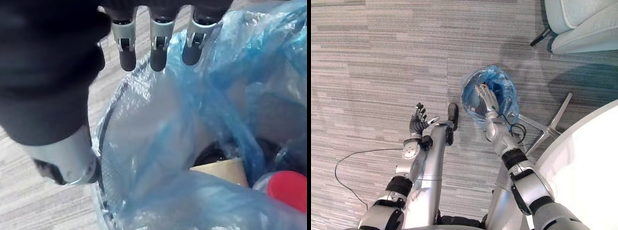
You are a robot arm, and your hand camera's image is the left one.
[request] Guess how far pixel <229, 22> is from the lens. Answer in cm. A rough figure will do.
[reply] Roughly 20 cm
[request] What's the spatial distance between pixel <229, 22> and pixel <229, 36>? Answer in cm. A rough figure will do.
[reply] Roughly 2 cm
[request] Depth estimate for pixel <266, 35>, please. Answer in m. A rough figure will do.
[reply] Roughly 0.18 m
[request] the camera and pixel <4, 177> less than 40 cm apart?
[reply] No
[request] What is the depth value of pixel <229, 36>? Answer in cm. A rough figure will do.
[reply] Roughly 20 cm
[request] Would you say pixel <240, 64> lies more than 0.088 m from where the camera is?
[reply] Yes
